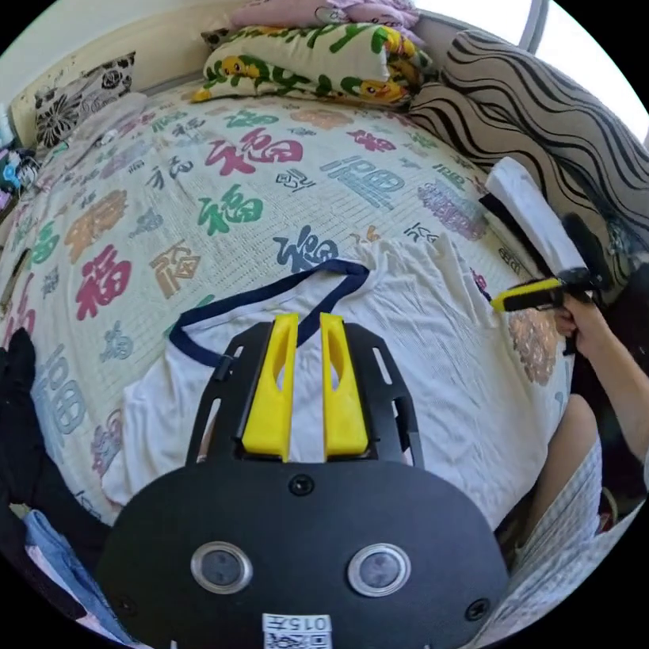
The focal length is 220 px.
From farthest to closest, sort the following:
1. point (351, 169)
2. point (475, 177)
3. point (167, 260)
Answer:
point (475, 177) > point (351, 169) > point (167, 260)

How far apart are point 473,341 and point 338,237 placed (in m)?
0.275

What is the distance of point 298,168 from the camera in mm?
395

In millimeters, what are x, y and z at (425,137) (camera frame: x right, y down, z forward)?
(397, -691, 606)

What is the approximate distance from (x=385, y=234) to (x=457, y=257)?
0.152 metres

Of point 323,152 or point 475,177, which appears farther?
point 475,177

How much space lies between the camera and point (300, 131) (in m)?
0.473

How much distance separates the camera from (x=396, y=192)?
0.413 meters

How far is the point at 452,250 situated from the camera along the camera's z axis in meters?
0.376

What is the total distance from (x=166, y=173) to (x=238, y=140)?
206 mm

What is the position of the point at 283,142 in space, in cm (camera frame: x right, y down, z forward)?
(-9.7, -45.6, 43.6)

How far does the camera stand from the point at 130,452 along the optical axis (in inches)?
7.64

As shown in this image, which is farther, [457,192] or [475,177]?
[475,177]

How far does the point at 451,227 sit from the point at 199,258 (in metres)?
0.484

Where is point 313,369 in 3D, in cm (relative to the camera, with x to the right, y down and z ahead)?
(-1.3, 5.5, 26.7)

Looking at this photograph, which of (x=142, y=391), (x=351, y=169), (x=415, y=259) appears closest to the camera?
(x=142, y=391)

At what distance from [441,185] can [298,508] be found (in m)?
0.662

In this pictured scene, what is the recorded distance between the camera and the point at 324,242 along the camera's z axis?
332 millimetres

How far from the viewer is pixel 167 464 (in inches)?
7.93

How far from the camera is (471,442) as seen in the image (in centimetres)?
25.8

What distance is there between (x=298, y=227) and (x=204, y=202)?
0.190m

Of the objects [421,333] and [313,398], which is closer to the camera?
[313,398]

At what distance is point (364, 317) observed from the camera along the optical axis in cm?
29.8
